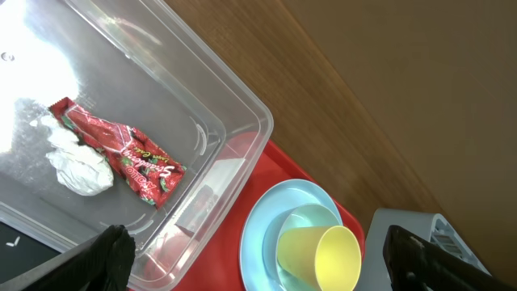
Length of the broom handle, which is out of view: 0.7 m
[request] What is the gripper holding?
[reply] Nothing
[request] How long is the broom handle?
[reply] 0.7 m
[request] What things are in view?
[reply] Clear bin, red wrapper, white crumpled item, blue plate, pale blue bowl, yellow cup, red tray, grey object
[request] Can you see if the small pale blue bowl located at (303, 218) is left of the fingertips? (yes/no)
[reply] no
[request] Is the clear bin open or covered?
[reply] The clear bin is open at the top.
